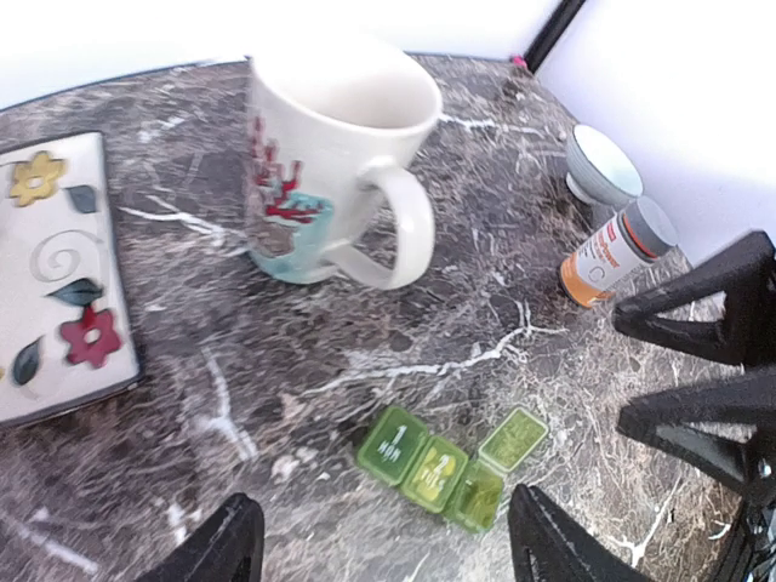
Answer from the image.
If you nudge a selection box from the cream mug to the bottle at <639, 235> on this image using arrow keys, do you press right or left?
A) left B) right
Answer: B)
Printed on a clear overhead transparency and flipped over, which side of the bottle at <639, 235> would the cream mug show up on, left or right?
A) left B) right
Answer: B)
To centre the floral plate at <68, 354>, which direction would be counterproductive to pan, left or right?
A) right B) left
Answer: A)
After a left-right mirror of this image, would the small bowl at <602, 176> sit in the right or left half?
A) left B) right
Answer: A)
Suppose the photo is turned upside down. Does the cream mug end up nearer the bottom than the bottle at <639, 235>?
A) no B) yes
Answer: B)
